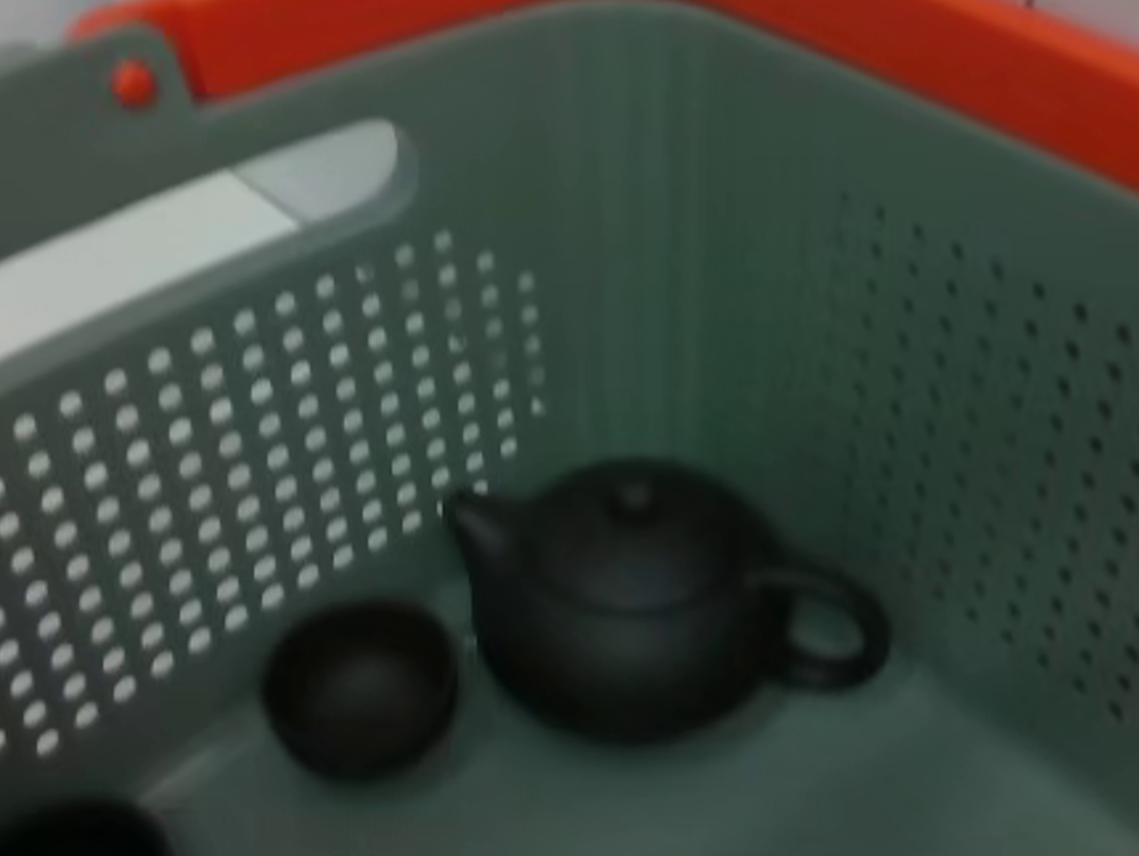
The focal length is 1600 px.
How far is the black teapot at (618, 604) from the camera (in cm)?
41.3
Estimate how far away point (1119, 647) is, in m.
0.372
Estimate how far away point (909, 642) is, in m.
0.432
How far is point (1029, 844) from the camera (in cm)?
39.1
